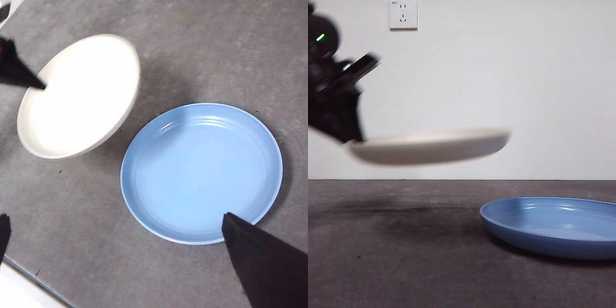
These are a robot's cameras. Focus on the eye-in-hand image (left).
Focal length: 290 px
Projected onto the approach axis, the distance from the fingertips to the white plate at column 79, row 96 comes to 30.6cm.
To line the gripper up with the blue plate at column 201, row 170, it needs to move 11.2cm to the right.
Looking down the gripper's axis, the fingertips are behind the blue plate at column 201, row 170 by 24.5cm.
